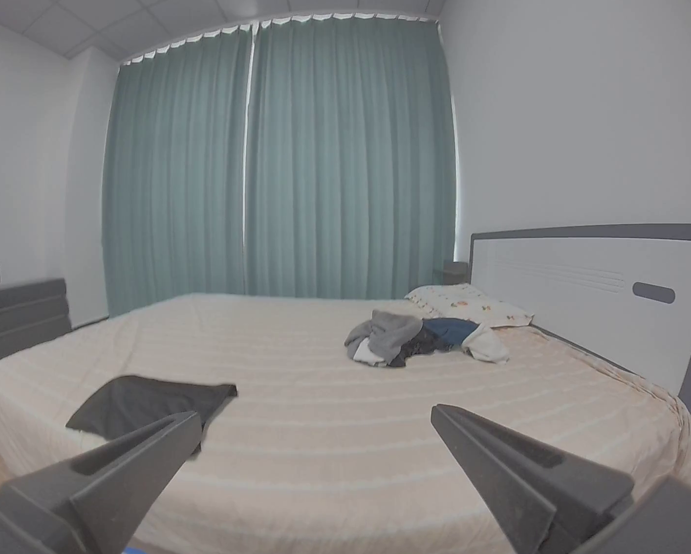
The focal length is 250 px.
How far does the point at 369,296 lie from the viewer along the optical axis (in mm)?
2026

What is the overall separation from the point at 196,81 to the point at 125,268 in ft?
6.286

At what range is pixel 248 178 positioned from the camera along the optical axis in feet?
6.136

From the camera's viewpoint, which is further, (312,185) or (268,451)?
(312,185)

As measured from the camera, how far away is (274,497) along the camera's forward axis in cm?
27.9

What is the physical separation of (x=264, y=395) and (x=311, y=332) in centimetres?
47.0

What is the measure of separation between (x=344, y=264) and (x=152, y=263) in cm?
175.1

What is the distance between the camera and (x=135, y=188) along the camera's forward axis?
1.830 metres

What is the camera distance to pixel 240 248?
193.4cm

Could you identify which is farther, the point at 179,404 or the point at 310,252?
the point at 310,252

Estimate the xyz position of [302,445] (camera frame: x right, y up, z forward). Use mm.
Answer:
(-69, -297, 390)

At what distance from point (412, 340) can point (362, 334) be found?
0.164 metres

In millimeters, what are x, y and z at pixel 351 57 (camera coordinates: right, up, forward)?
(107, 1865, 1779)

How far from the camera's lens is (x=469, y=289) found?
1469mm

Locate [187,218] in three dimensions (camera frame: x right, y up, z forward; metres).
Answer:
(-1.332, 0.515, 1.886)

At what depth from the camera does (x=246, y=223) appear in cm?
191.4

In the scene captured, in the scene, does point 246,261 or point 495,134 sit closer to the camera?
point 495,134

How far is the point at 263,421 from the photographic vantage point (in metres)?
0.444

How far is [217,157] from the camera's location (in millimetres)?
1840

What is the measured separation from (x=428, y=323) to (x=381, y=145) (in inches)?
61.08

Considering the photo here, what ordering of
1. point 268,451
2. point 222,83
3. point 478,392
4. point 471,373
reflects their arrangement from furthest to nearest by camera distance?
point 222,83, point 471,373, point 478,392, point 268,451

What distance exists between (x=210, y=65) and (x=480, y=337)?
2855mm

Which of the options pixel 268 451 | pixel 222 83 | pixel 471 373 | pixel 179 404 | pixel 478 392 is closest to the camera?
pixel 268 451
